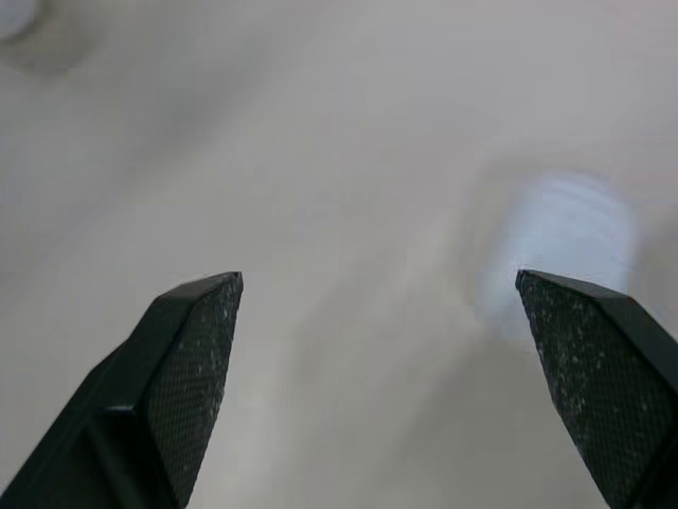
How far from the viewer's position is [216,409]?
3.26 inches

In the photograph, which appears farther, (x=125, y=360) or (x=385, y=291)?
(x=385, y=291)

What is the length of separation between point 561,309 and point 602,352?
0.013m

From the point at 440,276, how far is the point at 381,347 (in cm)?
3.3

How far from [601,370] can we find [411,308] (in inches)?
3.08

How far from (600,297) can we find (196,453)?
77 millimetres

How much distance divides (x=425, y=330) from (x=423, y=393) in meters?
0.022

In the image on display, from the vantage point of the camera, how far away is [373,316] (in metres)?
0.146

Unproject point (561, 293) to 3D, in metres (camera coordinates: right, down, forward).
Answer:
(0.044, 0.008, 0.082)

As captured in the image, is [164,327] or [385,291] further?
[385,291]

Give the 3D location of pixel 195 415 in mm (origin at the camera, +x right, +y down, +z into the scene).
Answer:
(-25, 28, 71)

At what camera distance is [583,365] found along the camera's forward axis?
7.6cm

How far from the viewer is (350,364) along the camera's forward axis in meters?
0.138

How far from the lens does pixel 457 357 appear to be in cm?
13.4

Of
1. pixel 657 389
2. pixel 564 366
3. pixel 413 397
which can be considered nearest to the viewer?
pixel 657 389

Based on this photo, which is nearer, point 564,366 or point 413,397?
point 564,366

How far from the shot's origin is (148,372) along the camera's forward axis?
59 millimetres

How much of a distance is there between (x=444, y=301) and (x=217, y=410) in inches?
3.47

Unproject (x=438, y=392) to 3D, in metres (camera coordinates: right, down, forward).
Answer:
(0.030, 0.043, 0.129)

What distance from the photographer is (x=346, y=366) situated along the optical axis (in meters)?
0.138

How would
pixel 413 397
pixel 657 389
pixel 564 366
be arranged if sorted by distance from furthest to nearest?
pixel 413 397 > pixel 564 366 > pixel 657 389

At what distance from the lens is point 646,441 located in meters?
0.061

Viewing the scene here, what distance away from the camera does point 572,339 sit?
0.261 feet
